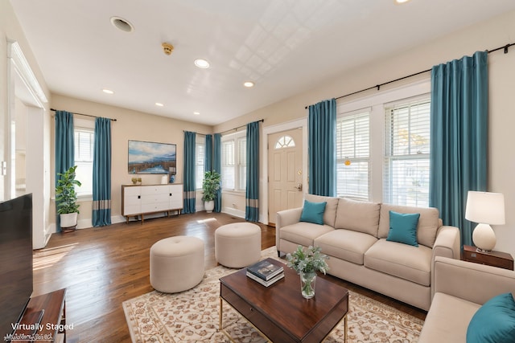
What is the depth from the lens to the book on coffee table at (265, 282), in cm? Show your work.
Edge pixels: (246, 274), (284, 276)
Real size parallel to the image plane ≈ 30.9 cm
Size in pixels = √((284 − 246)² + (276 − 274)²) = 38 px
Focal length ≈ 210 px
Distance = focal length × real size / size in pixels = 210 × 30.9 / 38 = 170.8 cm
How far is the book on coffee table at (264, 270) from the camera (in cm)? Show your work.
Edge pixels: (252, 274), (278, 261)
Real size parallel to the image plane ≈ 24.7 cm
Size in pixels = √((278 − 252)² + (274 − 261)²) = 29 px
Distance = focal length × real size / size in pixels = 210 × 24.7 / 29 = 178.9 cm
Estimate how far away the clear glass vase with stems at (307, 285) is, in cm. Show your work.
Edge pixels: (307, 273), (307, 299)
Real size parallel to the image plane ≈ 18.6 cm
Size in pixels = 299 − 273 = 26 px
Distance = focal length × real size / size in pixels = 210 × 18.6 / 26 = 150.2 cm
